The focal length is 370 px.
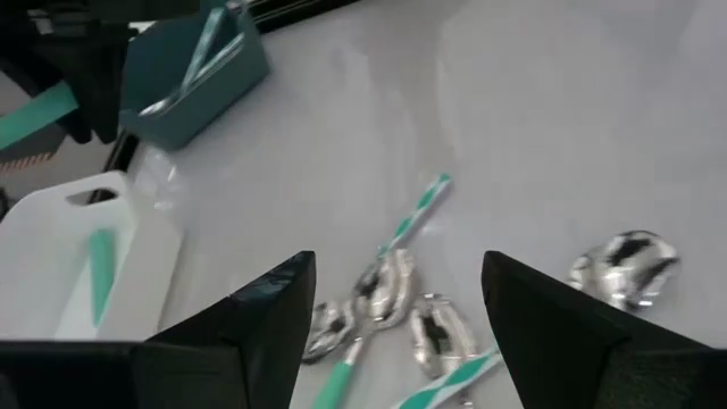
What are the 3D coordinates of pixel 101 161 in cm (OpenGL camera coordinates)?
(-34.6, 6.0, -47.6)

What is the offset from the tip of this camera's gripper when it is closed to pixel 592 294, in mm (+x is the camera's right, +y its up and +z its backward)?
(119, -31, -99)

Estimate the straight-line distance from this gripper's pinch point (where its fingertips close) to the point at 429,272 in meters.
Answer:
0.161

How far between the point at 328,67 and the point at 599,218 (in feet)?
1.068

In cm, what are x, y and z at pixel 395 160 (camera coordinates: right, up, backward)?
(2.6, 4.2, -32.7)

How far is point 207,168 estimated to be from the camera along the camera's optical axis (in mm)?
415

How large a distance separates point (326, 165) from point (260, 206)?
0.075 metres

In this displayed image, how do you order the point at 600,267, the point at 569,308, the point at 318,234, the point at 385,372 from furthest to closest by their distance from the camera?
the point at 318,234, the point at 385,372, the point at 600,267, the point at 569,308

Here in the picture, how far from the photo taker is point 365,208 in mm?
312

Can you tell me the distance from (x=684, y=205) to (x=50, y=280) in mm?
526

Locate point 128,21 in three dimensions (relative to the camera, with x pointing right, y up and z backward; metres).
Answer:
(-0.123, 0.097, -0.189)

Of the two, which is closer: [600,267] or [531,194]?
[600,267]

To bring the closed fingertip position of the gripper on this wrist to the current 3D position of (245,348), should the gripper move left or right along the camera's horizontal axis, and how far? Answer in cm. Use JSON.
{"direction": "left", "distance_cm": 2.9}

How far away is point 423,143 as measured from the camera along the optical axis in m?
0.327

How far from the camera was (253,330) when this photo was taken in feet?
0.203

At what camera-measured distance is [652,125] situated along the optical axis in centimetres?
26.1

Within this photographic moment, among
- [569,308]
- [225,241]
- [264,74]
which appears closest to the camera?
[569,308]

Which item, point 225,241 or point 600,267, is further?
point 225,241

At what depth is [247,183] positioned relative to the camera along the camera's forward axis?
0.380 m

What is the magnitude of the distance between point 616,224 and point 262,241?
27.4cm

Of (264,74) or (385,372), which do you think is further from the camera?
(264,74)

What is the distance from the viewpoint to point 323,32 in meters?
0.476

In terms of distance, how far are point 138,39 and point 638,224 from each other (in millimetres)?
566

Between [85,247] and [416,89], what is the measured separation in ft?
1.238

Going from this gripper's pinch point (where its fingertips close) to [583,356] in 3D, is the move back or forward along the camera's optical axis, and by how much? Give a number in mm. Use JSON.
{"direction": "back", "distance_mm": 46}

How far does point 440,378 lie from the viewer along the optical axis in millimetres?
216

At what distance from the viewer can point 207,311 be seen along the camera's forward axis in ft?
0.222
